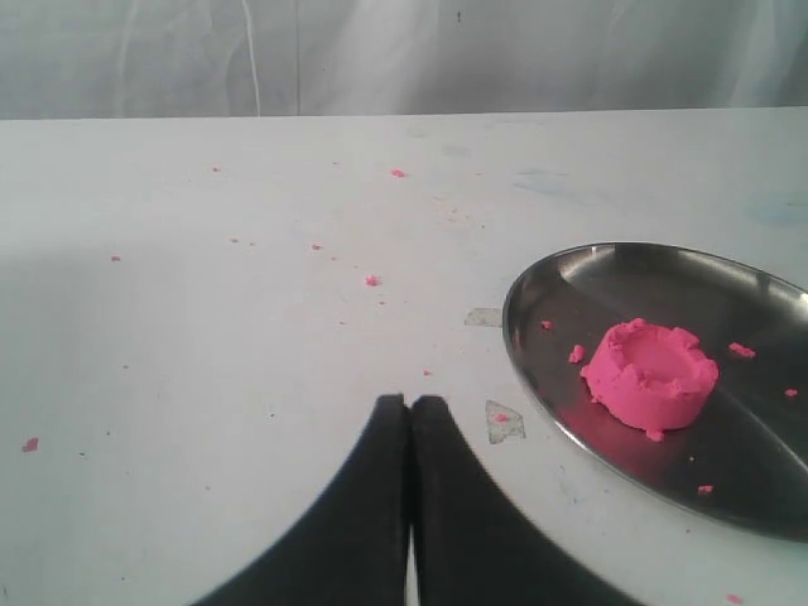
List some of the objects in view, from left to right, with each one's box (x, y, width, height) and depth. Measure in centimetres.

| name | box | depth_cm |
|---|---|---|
| pink dough | [568, 345, 18, 19] | 39.2 |
| pink dough | [581, 318, 137, 114] | 34.1 |

